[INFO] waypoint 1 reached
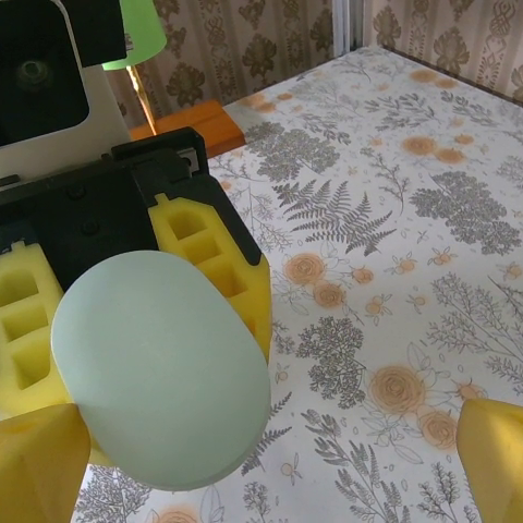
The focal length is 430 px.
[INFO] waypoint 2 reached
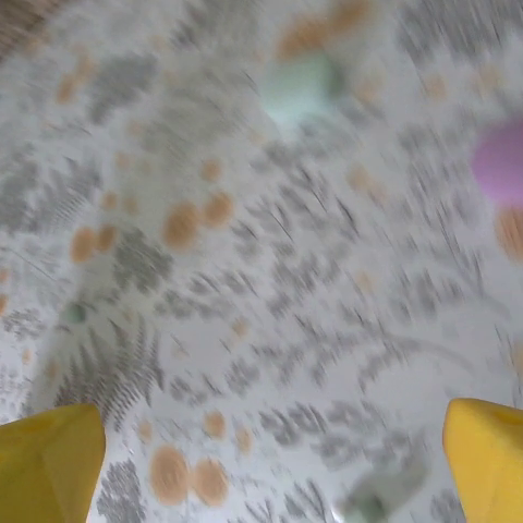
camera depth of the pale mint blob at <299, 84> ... 11 inches
